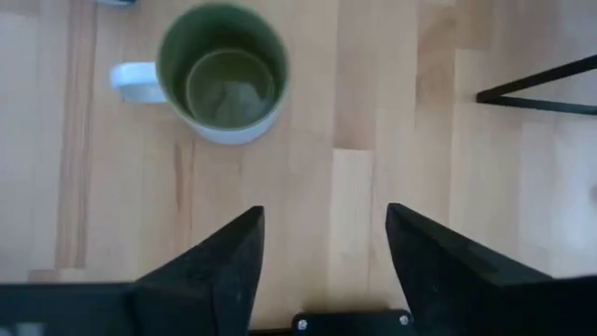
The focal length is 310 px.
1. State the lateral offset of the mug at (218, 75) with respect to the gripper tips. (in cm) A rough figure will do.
left by 9
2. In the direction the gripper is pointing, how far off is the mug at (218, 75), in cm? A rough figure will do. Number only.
21
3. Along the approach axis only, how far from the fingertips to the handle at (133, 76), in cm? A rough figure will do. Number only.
13
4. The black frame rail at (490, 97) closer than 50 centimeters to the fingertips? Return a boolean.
true
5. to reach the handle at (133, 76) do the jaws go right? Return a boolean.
false
